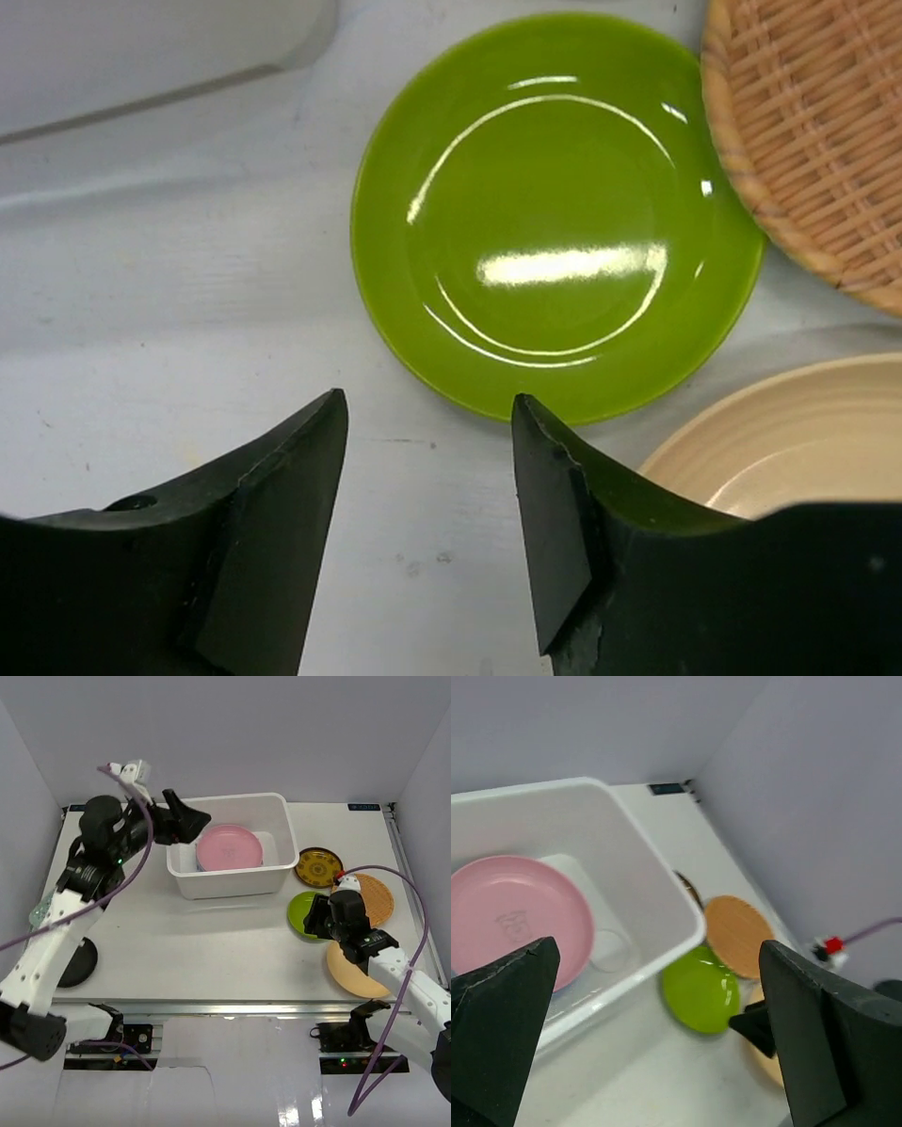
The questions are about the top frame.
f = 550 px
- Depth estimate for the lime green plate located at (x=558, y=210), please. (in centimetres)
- Approx. 21.2 centimetres
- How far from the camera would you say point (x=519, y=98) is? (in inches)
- Approx. 8.3 inches
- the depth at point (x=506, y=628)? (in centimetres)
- Approx. 22.7 centimetres
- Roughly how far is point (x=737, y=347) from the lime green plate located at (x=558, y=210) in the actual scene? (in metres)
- Approx. 0.083 metres
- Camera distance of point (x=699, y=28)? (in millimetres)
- Approx. 201 millimetres
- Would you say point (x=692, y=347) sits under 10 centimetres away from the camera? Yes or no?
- No
